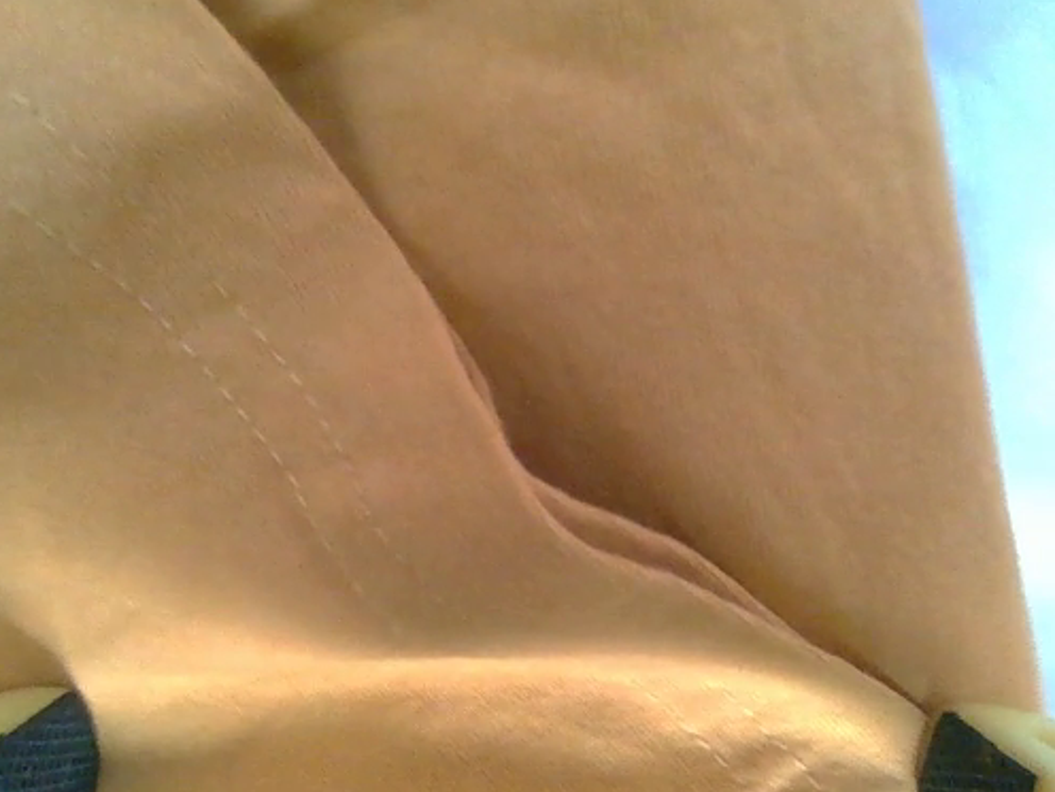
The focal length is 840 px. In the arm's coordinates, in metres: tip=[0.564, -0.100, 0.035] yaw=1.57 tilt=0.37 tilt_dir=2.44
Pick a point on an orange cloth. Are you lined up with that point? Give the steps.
Orange cloth: at (409, 356)
Where the gripper would land: (499, 720)
Offset right in the image ~ -0.009 m
Offset up in the image ~ 0.042 m
Image right, in the arm's axes = (cos(yaw), sin(yaw)) = (cos(1.57), sin(1.57)) = (0.001, 1.000)
Image up, in the arm's axes = (-sin(yaw), cos(yaw)) = (-1.000, 0.001)
Move = offset right * image right + offset up * image up = -0.009 * (0.001, 1.000) + 0.042 * (-1.000, 0.001) = (-0.042, -0.009) m
Target = tip + move = (0.564, -0.100) + (-0.042, -0.009) = (0.522, -0.109) m
Length of the move = sqrt((-0.042)**2 + (-0.009)**2) = 0.043 m
Lined up (within 0.02 m)? 0.043 >= 0.02, so no
